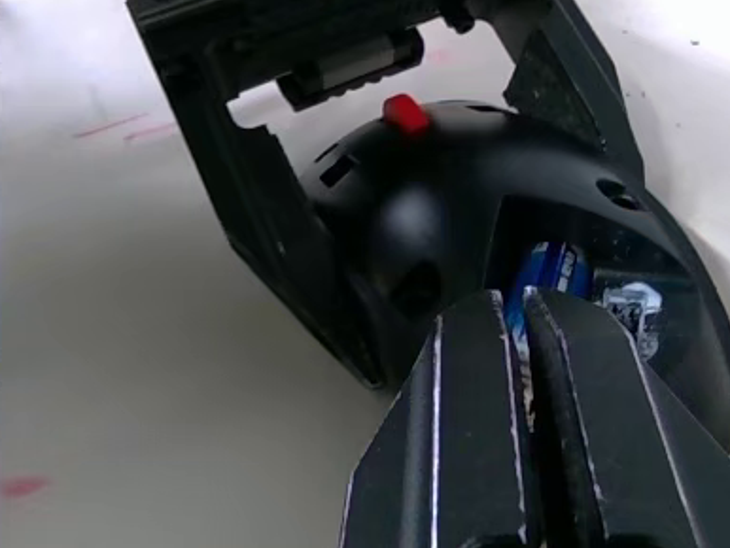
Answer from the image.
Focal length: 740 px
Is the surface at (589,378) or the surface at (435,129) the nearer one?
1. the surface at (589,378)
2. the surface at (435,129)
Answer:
1
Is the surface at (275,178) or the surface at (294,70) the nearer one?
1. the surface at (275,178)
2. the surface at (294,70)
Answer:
1
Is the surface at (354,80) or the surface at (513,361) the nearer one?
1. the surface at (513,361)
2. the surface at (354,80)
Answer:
1
